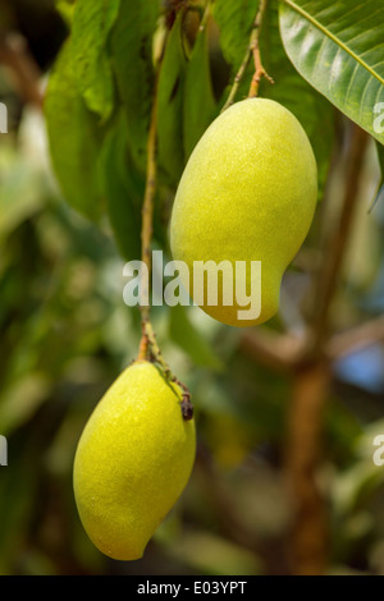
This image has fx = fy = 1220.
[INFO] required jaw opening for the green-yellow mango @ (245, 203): 6.6 cm
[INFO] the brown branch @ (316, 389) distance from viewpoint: 119.2 cm
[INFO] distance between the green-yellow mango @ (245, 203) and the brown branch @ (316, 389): 62.7 cm
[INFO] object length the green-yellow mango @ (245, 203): 11.0 cm
